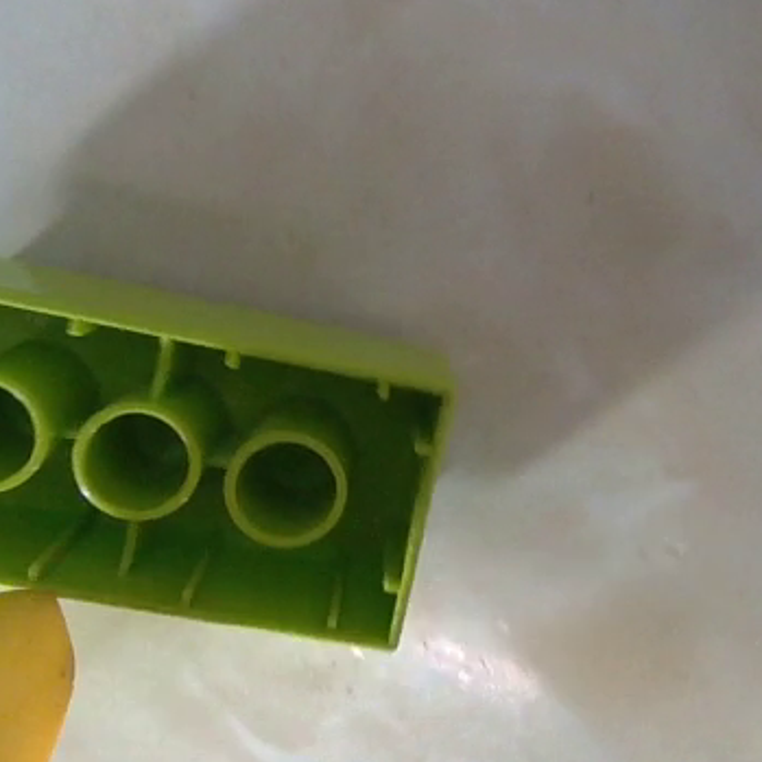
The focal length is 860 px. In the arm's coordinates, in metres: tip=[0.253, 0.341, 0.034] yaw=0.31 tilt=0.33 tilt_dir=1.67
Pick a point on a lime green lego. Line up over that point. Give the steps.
Lime green lego: at (125, 442)
Going straight down, the gripper lands at: (474, 539)
Offset right in the picture ≈ -0.044 m
Offset up in the picture ≈ 0.017 m
Picture right, in the arm's axes = (cos(yaw), sin(yaw)) = (cos(0.31), sin(0.31)) = (0.952, 0.305)
Picture up, in the arm's axes = (-sin(yaw), cos(yaw)) = (-0.305, 0.952)
Move = offset right × picture right + offset up × picture up = -0.044 × (0.952, 0.305) + 0.017 × (-0.305, 0.952) = (-0.047, 0.003) m
New position = tip + move = (0.253, 0.341) + (-0.047, 0.003) = (0.206, 0.344) m
Distance to move = √((-0.047)² + 0.003²) = 0.047 m
Lined up before moving (within 0.02 m)? 0.047 ≥ 0.02, so no
